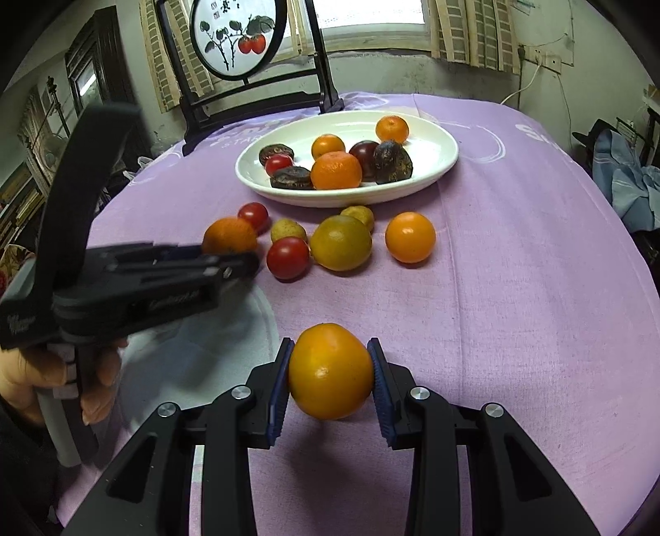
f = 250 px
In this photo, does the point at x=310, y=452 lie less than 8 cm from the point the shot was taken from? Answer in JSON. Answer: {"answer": false}
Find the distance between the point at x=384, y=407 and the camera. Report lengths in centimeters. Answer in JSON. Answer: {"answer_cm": 7.9}
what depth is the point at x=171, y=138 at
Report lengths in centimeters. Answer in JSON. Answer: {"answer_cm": 115.3}
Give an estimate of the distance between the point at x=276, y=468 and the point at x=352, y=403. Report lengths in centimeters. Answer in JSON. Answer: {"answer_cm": 6.4}
